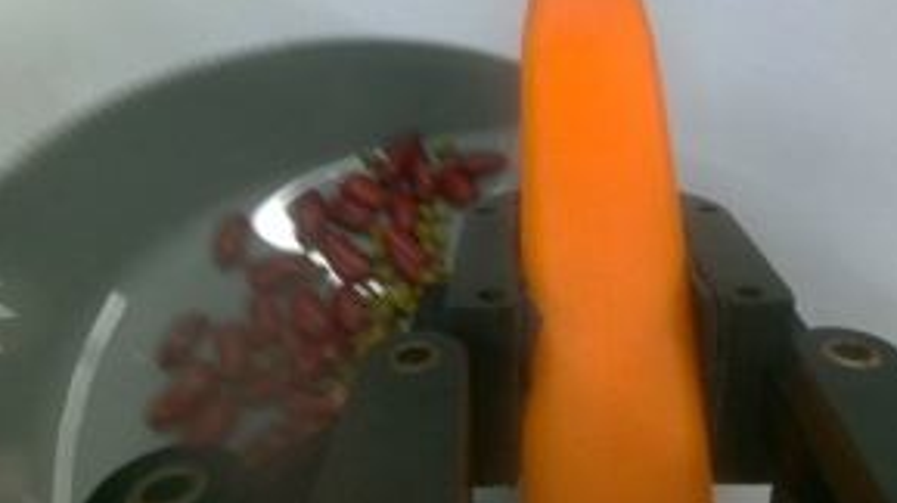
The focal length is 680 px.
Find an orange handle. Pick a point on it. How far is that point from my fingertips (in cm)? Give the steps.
Where the fingertips would meet: pixel (582, 246), depth ≈ 11.2 cm
Orange handle: pixel (616, 442), depth ≈ 7.6 cm
Forward = object depth - fingertip depth = 7.6 - 11.2 = -3.6 cm
Right of the fingertips ≈ 0.1 cm
Down from the fingertips ≈ 2.0 cm
Straight-line distance = sqrt(forward^2 + right^2 + down^2) = sqrt((-3.6)^2 + 0.1^2 + 2.0^2) = 4.1 cm
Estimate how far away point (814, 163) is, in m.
0.184
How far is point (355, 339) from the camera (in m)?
0.163
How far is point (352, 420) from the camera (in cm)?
6.2
